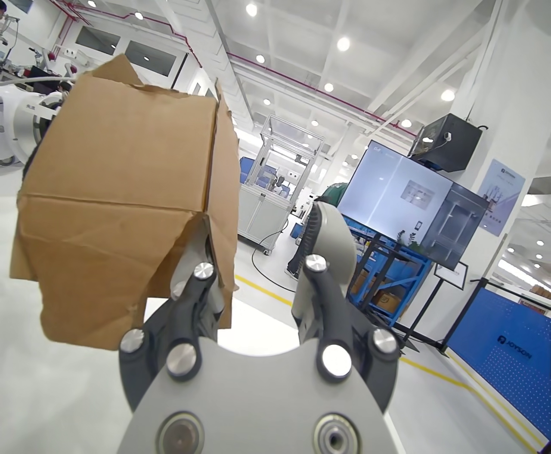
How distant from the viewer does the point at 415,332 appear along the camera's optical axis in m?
2.859

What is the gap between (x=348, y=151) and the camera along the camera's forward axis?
5.596 m

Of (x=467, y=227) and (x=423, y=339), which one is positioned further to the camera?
(x=423, y=339)

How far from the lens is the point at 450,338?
280.1cm

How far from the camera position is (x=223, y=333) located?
422 millimetres

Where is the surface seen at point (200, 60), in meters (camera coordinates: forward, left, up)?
(4.998, 1.621, 4.021)

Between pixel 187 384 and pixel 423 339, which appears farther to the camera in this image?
pixel 423 339

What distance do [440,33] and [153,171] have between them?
4443 mm

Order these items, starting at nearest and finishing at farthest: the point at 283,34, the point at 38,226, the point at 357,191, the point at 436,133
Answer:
the point at 38,226
the point at 357,191
the point at 436,133
the point at 283,34

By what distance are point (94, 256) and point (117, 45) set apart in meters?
8.253

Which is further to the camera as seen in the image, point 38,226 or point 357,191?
point 357,191

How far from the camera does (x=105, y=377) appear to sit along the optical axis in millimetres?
257

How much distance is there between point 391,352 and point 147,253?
0.349ft

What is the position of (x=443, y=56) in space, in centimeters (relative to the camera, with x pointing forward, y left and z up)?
(295.8, -282.5, 263.8)

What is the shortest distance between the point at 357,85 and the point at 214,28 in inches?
124.84

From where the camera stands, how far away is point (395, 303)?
281.7 centimetres

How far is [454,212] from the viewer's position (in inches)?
87.29

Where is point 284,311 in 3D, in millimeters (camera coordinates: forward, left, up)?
(1973, -174, -851)

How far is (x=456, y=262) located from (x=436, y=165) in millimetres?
1302

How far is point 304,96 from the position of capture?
5289 millimetres

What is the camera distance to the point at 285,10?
135.30 inches

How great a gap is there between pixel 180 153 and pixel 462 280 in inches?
140.10

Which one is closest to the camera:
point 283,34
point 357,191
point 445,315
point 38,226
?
point 38,226
